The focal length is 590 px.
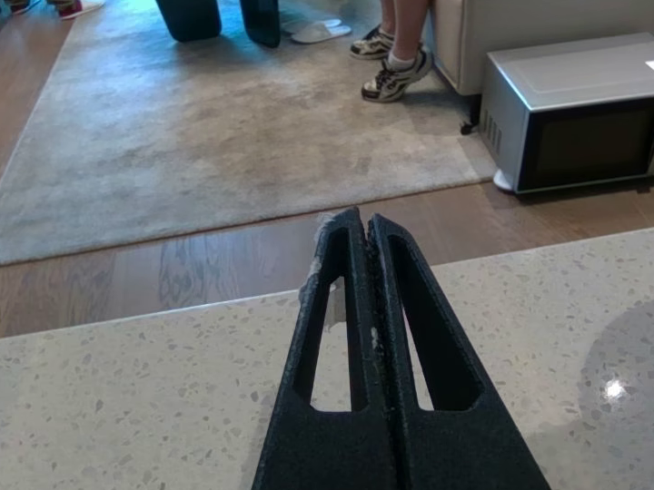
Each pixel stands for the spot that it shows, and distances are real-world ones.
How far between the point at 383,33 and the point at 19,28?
2.166 m

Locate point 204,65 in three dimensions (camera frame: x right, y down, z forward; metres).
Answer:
(-0.545, -0.796, 2.565)

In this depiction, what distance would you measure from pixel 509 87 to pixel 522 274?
4.753 feet

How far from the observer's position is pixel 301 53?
2.573 metres

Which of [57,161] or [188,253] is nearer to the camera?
[188,253]

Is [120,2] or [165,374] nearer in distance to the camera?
[165,374]

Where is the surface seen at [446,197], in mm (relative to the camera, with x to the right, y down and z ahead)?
(346, -141, 1713)

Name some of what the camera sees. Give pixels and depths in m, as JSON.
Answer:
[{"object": "microwave", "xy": [596, 112], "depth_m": 1.498}]

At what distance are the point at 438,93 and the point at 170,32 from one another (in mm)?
1388

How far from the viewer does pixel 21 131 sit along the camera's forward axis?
227.7 centimetres

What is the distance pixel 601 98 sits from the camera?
4.874 ft

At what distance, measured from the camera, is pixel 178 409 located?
230 mm

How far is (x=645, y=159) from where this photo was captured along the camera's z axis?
5.301 feet

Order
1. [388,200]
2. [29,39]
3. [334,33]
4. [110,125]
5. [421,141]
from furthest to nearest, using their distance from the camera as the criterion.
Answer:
1. [29,39]
2. [334,33]
3. [110,125]
4. [421,141]
5. [388,200]

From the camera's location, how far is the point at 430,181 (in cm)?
177.1

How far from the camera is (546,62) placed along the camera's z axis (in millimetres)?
1661

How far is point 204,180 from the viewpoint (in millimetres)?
1898

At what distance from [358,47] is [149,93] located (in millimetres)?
897
